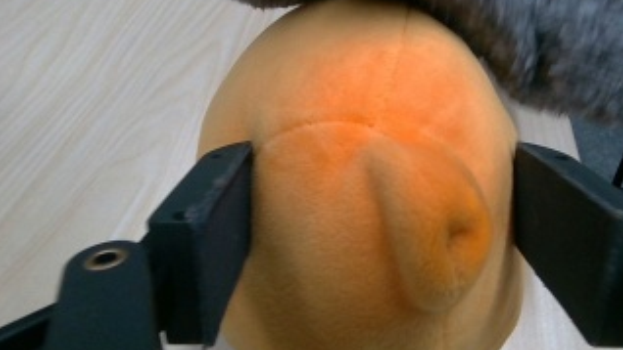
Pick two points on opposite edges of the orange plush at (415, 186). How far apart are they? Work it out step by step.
Actual size ≈ 5.6 cm
Opposite edges: (253, 193), (510, 182)
Apparent size = √((510 − 253)² + (193 − 182)²) = 257 px
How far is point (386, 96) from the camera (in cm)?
8.5
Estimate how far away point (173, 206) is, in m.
0.07
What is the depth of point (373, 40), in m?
0.09
